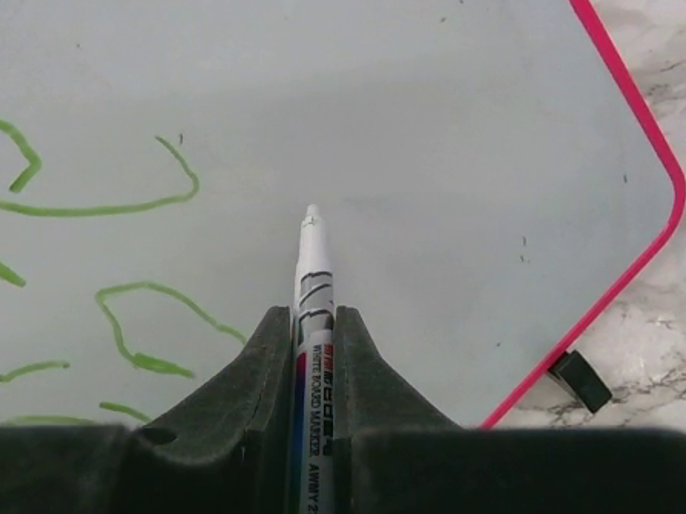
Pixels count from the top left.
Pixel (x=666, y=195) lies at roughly 26.4 cm from the camera.
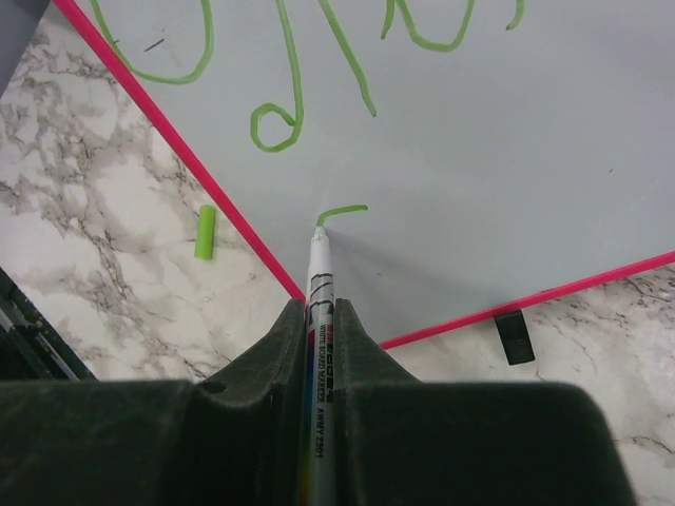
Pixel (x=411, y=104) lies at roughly 15.1 cm from the camera.
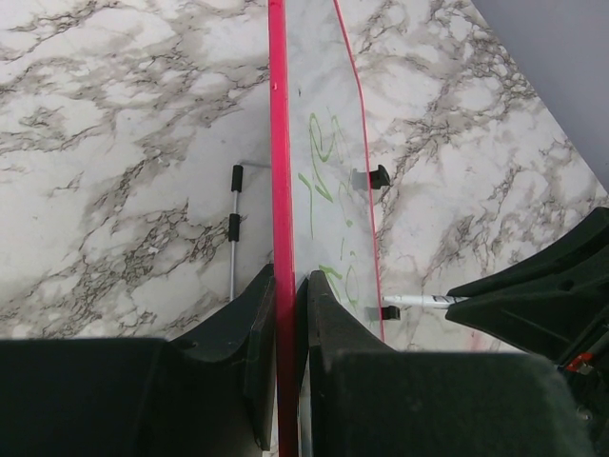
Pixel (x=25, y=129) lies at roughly 31.3 cm from the camera.
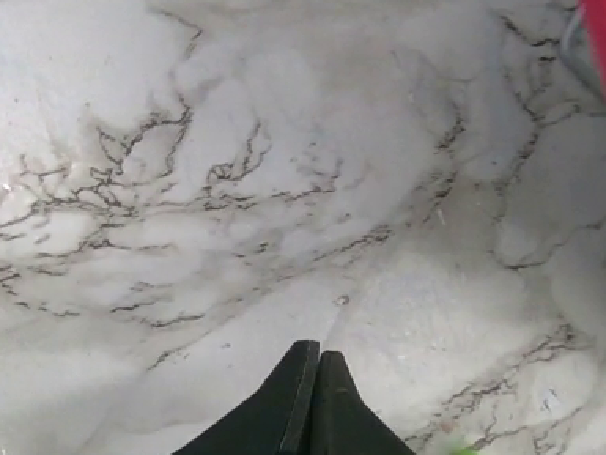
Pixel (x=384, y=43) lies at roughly 23.2 cm from the camera.
